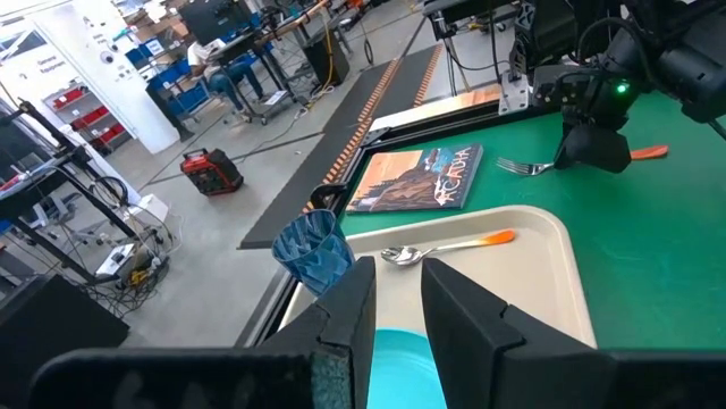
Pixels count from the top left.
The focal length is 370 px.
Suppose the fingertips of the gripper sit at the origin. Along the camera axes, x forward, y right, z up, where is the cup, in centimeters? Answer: (37.1, -8.2, -5.9)
